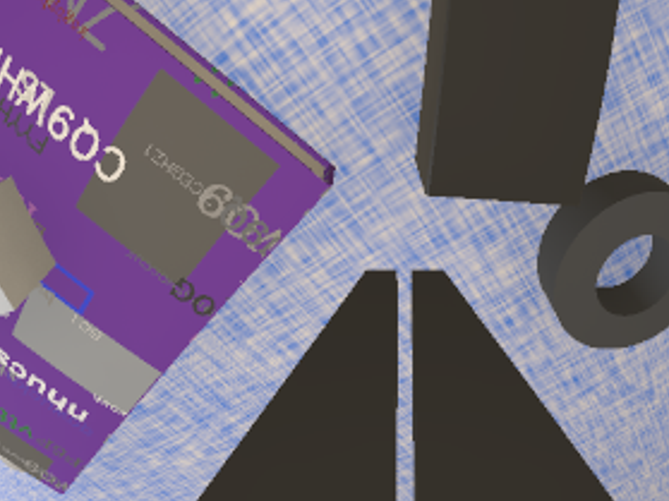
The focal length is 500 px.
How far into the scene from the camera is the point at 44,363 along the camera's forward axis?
0.180 metres

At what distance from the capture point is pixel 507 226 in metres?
0.160

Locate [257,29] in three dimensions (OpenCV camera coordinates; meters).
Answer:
(-0.023, -0.063, 0.135)

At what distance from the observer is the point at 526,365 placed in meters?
0.190

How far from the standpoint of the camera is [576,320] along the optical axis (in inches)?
6.09

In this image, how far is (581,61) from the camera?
105 mm

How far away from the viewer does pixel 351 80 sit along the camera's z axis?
0.140 m

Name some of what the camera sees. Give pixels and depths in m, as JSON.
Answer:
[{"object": "book", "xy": [85, 168], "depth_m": 0.139}]

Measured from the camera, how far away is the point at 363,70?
13.9cm

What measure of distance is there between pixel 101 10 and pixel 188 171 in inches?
2.05

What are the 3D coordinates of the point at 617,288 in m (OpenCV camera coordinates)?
(0.105, 0.015, 0.167)

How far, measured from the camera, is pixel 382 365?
0.263 ft
